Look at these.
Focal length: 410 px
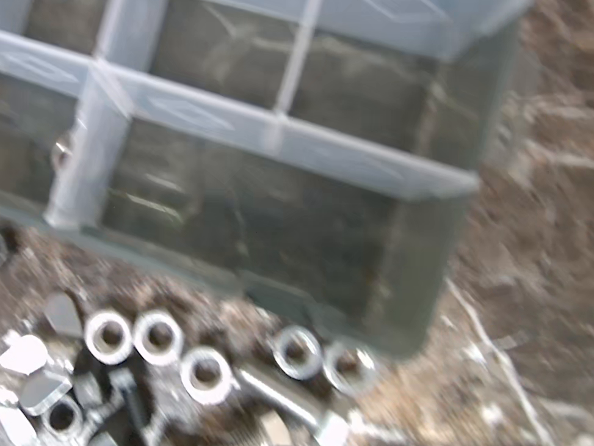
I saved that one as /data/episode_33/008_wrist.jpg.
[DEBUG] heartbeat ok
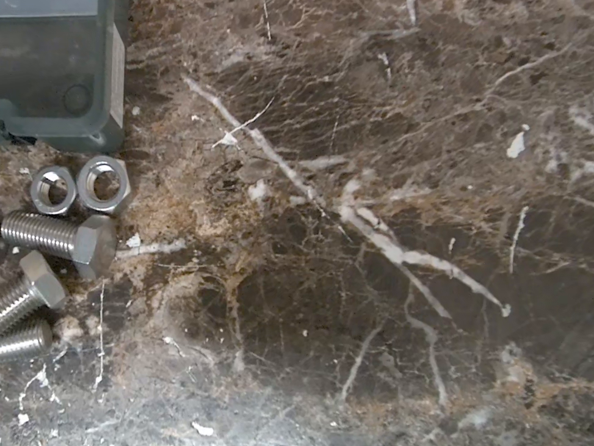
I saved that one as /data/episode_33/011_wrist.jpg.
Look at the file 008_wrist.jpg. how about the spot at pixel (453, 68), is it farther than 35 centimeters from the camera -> no
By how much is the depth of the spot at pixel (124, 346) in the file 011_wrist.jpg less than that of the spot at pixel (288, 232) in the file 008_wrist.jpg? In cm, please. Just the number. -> 3.6
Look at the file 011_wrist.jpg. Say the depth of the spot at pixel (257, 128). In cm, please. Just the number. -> 19.5
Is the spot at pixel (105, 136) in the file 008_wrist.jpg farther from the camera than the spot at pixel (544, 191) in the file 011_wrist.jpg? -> no
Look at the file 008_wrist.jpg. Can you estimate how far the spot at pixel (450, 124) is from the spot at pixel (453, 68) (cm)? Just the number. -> 2.9
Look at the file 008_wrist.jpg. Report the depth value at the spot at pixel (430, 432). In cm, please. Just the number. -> 21.6
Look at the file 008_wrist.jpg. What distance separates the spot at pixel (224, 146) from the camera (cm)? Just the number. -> 21.0
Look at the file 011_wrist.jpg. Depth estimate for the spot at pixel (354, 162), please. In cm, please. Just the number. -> 20.1
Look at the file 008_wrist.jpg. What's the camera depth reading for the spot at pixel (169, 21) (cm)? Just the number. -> 20.8
